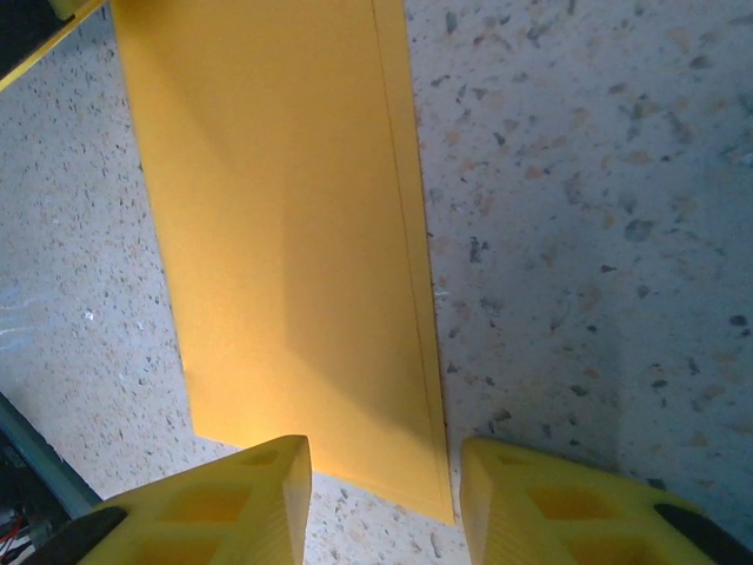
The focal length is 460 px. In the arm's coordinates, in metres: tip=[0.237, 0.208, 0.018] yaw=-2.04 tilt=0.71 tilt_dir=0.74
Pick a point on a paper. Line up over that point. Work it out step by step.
Paper: pixel (273, 105)
Where the gripper would land: (413, 437)
Gap right in the image: about -0.038 m
Gap up in the image: about 0.071 m
Image right, in the arm's axes = (cos(yaw), sin(yaw)) = (cos(-2.04), sin(-2.04)) = (-0.452, -0.892)
Image up, in the arm's axes = (-sin(yaw), cos(yaw)) = (0.892, -0.452)
Move = gap right * image right + gap up * image up = -0.038 * (-0.452, -0.892) + 0.071 * (0.892, -0.452) = (0.081, 0.002) m
Target = tip + move = (0.237, 0.208) + (0.081, 0.002) = (0.318, 0.210) m
Length of the move = sqrt(0.081^2 + 0.002^2) = 0.081 m
Already lined up (within 0.02 m)? 0.081 >= 0.02, so no
